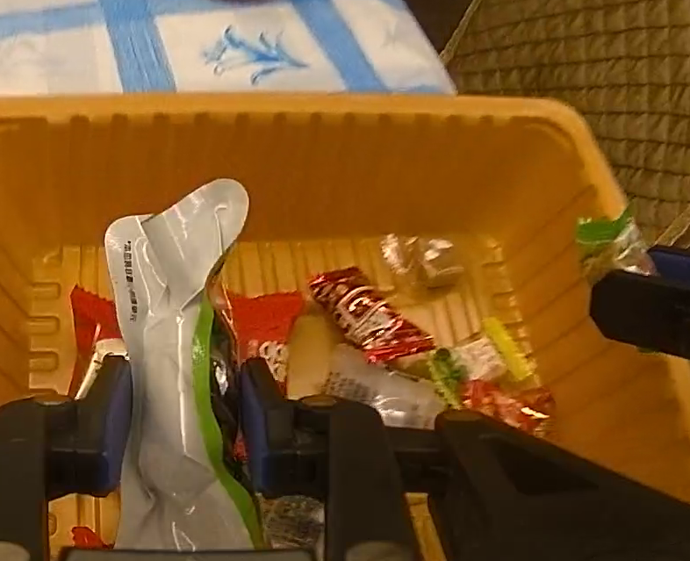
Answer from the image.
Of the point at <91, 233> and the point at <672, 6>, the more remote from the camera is the point at <672, 6>.
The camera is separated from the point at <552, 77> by 75 centimeters.
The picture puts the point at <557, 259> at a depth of 29 centimeters.
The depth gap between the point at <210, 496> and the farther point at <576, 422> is 14 centimeters.
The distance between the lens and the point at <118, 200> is 25 centimeters.
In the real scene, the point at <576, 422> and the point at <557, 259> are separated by 7 centimeters, point to point.
